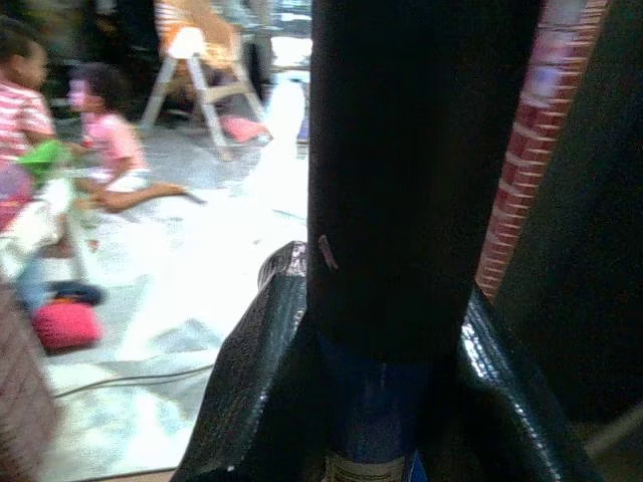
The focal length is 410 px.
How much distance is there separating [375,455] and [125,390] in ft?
3.716

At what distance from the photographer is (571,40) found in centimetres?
58.5

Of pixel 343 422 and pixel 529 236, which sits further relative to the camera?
pixel 529 236

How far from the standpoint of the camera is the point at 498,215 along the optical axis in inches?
29.97

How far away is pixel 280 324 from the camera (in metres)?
0.061

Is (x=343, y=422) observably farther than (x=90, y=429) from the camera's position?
No

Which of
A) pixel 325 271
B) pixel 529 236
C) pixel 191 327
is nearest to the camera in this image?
pixel 325 271

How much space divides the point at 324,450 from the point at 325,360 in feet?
0.049

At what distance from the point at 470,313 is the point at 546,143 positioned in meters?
0.693

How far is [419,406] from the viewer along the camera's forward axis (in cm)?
6.4

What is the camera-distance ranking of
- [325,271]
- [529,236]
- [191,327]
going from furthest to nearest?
[191,327]
[529,236]
[325,271]

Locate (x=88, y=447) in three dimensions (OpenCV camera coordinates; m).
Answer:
(-0.510, 0.465, 0.899)

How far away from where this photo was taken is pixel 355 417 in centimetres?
6.5

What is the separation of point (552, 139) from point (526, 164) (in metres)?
0.053

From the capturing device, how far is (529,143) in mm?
671

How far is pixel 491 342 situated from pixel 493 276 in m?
0.803

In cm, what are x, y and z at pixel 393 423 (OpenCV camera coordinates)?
(1.1, 3.0, 6.5)

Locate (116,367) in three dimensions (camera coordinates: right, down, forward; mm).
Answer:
(-542, 347, 1079)

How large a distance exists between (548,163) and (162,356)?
3.379ft

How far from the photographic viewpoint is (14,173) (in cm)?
92.2

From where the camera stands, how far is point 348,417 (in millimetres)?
65

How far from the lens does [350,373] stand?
6.2cm

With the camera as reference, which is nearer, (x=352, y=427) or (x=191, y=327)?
(x=352, y=427)
